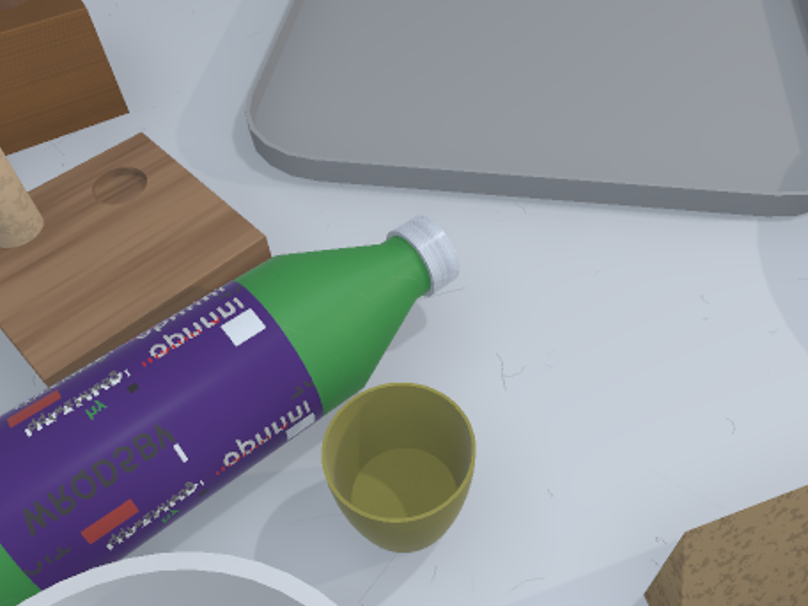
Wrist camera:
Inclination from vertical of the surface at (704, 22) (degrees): 90
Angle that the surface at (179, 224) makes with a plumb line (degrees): 90
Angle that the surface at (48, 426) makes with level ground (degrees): 2
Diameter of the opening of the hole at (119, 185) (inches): 0.9
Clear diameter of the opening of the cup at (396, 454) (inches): 1.8
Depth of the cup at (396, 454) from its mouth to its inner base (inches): 1.4
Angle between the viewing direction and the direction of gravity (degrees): 38
